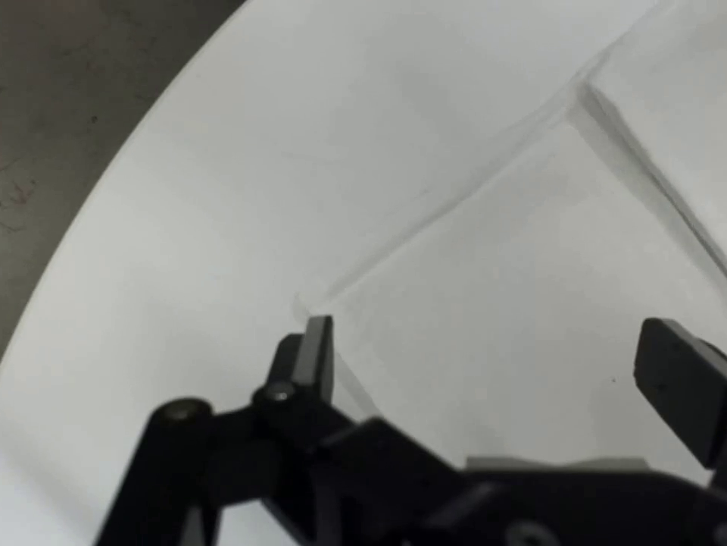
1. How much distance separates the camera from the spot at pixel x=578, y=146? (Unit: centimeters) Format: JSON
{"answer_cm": 22.3}
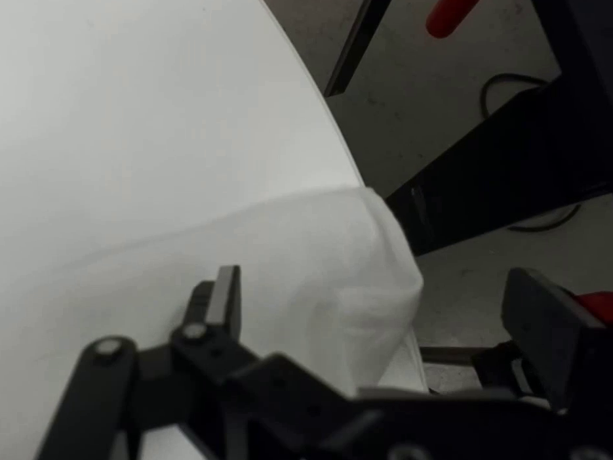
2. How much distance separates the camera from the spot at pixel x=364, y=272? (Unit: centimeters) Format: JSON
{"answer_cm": 17.8}
